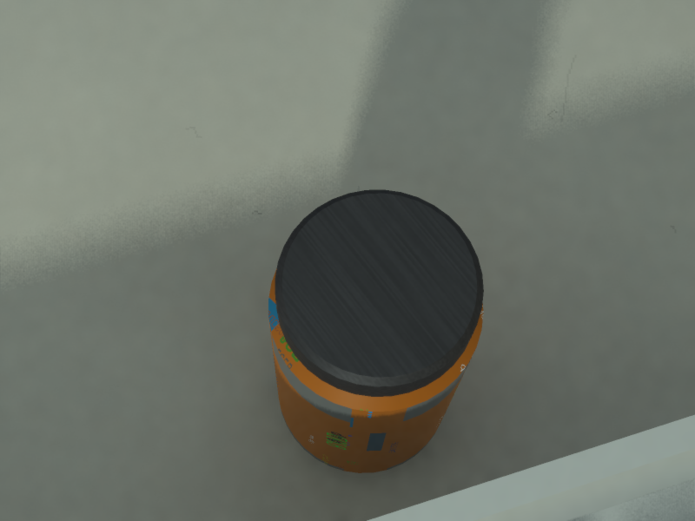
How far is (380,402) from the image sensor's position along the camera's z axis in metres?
0.309

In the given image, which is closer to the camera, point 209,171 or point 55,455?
point 55,455

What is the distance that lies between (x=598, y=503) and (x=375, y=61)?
0.202 meters

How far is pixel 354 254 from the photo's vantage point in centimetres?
30.5

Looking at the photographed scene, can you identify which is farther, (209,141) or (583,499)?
(209,141)

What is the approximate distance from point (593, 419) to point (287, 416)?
11.5 centimetres

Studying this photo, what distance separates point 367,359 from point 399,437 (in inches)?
2.42

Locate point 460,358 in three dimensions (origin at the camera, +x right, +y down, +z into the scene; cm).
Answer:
(3.1, 2.7, 31.4)

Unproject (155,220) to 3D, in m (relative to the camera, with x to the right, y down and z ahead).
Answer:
(-0.074, -0.016, 0.437)

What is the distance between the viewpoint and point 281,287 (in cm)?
30.1

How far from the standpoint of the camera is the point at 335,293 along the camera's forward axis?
30.1 centimetres

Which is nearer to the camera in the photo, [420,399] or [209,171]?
[420,399]

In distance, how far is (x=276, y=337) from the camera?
316mm

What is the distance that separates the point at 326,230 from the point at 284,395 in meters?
0.074

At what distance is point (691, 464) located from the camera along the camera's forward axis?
335mm

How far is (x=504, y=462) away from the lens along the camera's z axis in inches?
16.06

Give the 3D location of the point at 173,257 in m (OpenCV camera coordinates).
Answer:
(-0.067, -0.001, 0.432)

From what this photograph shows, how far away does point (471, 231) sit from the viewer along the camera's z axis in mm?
439

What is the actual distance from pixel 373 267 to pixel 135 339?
147 millimetres

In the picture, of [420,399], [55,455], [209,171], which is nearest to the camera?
[420,399]

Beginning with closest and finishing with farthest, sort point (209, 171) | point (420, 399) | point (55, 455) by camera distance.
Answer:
point (420, 399)
point (55, 455)
point (209, 171)

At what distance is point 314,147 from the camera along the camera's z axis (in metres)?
0.450
